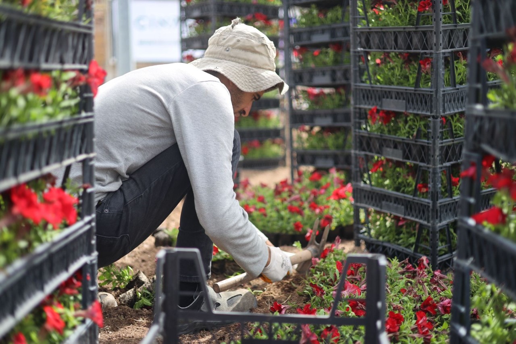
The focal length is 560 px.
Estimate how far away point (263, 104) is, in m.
6.273
